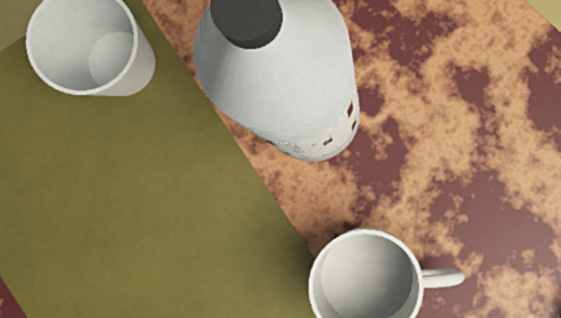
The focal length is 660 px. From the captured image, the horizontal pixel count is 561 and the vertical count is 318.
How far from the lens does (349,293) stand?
58.2cm

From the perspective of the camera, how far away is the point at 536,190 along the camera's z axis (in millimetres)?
570

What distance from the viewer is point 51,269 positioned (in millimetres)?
626

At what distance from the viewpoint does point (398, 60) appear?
1.960 ft
